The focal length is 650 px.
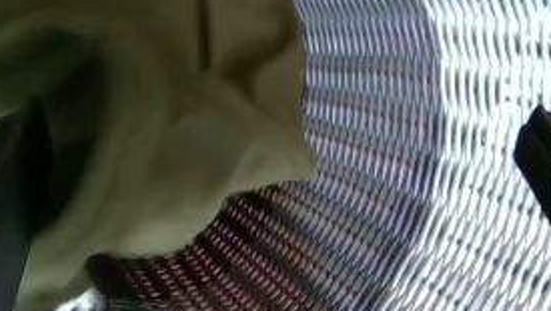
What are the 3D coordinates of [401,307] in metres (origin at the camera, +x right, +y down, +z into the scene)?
(0.094, 0.113, 0.487)

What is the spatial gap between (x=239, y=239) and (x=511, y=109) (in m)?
0.289

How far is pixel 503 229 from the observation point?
16.98 inches

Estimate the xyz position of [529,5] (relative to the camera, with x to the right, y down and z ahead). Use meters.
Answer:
(0.139, -0.082, 0.362)

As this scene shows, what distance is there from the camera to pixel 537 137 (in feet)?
0.523

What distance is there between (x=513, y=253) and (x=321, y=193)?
0.177 metres

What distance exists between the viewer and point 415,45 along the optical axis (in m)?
0.444

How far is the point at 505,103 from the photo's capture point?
0.407m

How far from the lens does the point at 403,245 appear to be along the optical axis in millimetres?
496

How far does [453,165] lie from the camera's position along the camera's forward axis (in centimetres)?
45.6

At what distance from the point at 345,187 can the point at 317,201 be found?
3.4 cm

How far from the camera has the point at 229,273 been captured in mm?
594

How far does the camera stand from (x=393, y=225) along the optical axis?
1.656ft

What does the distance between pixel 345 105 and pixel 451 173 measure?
106 mm

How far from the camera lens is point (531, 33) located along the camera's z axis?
1.216 feet

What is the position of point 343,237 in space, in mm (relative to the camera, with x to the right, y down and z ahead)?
(56, 68, 539)

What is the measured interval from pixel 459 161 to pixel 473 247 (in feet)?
0.196
